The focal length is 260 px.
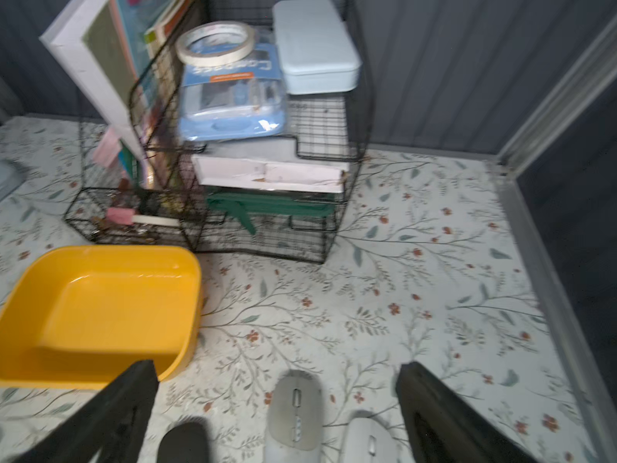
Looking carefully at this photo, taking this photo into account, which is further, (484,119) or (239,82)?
(484,119)

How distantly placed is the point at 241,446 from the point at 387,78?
0.588 meters

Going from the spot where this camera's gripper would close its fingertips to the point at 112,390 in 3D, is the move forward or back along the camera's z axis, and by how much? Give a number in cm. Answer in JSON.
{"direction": "back", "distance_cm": 2.4}

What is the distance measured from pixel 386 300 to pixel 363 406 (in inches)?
5.48

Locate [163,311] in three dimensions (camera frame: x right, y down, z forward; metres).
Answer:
(-0.214, 0.109, 0.362)

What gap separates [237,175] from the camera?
29.5 cm

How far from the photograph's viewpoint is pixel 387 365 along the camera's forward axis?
0.368 meters

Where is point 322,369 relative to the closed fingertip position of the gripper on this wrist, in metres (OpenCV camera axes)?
(0.026, 0.123, 0.261)

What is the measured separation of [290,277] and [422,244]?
9.24 inches

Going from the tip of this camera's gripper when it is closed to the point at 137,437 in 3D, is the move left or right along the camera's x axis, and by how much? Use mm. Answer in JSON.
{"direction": "left", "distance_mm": 47}

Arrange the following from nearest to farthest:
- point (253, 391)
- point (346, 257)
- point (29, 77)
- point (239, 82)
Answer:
1. point (239, 82)
2. point (253, 391)
3. point (346, 257)
4. point (29, 77)

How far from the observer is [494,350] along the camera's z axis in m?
0.397

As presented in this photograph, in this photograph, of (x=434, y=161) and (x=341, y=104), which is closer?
(x=341, y=104)

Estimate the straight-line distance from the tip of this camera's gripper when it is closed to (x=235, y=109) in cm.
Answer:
23.1

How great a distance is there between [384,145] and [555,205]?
31.1 centimetres

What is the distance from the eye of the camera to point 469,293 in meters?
0.436

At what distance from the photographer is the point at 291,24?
1.091 feet

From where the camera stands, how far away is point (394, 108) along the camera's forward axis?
1.803 feet

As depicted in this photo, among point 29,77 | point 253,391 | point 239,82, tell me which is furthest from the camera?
point 29,77

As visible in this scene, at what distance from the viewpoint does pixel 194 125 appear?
24.0 cm

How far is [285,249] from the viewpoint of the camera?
0.437m

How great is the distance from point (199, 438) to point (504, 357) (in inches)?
16.26

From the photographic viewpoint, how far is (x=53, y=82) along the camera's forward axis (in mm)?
525

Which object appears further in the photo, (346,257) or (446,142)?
(446,142)

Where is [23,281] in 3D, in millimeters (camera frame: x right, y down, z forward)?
(-370, 61, 297)

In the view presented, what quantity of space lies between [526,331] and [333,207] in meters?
0.338

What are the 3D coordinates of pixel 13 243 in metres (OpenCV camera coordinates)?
(-0.515, 0.020, 0.397)
